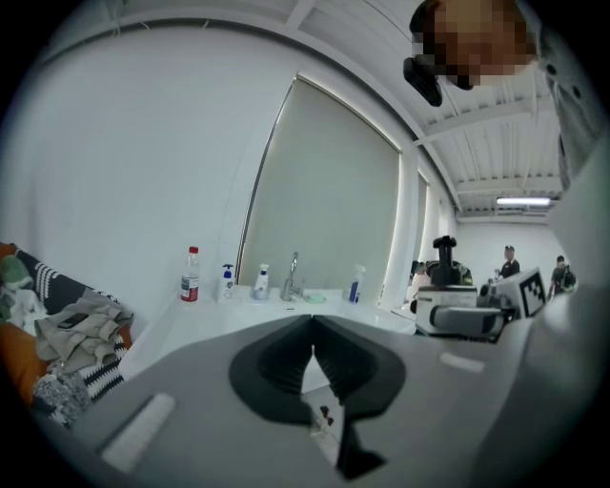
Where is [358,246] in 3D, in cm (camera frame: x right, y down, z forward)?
(45.6, 2.6, 122.3)

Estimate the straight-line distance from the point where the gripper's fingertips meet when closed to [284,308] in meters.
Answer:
0.587

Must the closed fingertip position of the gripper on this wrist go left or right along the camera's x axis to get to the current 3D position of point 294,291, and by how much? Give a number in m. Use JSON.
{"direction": "left", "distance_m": 0.073}

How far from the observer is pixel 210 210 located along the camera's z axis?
576 millimetres

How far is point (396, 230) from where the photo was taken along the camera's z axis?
1.493m

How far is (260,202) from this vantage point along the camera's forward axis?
0.837m

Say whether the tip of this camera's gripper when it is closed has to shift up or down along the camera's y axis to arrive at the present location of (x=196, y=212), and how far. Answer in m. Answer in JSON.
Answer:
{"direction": "up", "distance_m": 0.195}

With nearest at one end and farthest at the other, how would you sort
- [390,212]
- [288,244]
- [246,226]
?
[246,226] < [288,244] < [390,212]

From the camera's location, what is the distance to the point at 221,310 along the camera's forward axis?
47.7 centimetres

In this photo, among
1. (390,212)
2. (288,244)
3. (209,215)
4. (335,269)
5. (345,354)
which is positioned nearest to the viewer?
(345,354)

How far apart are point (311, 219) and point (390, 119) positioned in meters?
1.612

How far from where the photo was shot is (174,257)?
510mm

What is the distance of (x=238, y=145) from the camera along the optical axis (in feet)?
1.996

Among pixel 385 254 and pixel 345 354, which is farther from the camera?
pixel 385 254

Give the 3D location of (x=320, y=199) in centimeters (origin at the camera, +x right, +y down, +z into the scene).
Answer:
(9.9, -31.8, 101.4)

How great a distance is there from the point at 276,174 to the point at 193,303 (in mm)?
828

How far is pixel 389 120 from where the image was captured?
3.994 ft

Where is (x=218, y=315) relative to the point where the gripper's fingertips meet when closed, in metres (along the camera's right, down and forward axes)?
(-0.322, 0.205, 0.323)

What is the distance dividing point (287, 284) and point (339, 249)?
58.4 centimetres

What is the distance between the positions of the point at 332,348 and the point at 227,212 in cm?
69.5

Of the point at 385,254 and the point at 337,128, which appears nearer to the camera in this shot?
the point at 337,128

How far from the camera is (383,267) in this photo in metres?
1.445

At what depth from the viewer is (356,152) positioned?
1163mm

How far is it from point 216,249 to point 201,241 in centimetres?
7.8

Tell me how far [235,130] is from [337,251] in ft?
3.415

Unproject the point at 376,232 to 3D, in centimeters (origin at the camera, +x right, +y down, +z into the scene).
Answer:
(69.0, -11.3, 133.6)
